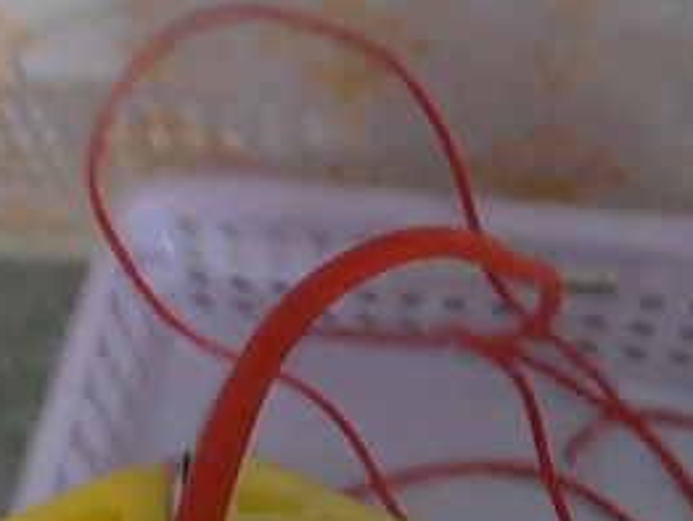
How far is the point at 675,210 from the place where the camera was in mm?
410

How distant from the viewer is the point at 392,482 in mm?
363

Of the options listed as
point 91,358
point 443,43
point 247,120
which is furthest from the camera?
point 247,120

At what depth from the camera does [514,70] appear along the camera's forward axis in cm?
35.7

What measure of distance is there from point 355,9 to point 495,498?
166 millimetres

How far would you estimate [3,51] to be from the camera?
0.364 m

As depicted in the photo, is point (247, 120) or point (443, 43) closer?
point (443, 43)

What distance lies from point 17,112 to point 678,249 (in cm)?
24.1

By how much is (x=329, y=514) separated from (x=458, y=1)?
0.274 metres

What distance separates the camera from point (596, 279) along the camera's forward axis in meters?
0.343

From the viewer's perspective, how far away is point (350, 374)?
0.382 metres

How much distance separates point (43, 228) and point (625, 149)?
0.233 metres

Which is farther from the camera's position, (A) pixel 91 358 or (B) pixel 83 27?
(B) pixel 83 27

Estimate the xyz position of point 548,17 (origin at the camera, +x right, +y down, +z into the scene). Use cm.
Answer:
(6.4, -7.8, 33.7)

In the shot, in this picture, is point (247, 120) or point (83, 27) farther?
point (247, 120)

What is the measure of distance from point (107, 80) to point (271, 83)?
0.062 metres

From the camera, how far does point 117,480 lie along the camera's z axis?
8.6 centimetres

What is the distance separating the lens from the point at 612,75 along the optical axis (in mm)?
357

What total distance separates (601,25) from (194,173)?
16.4cm

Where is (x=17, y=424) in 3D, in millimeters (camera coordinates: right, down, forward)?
(-122, 61, 383)

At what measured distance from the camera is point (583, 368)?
0.378 m

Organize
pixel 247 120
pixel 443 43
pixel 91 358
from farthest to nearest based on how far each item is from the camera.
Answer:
pixel 247 120 > pixel 443 43 > pixel 91 358

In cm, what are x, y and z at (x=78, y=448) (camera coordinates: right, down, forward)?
(-7.9, 5.5, 30.8)
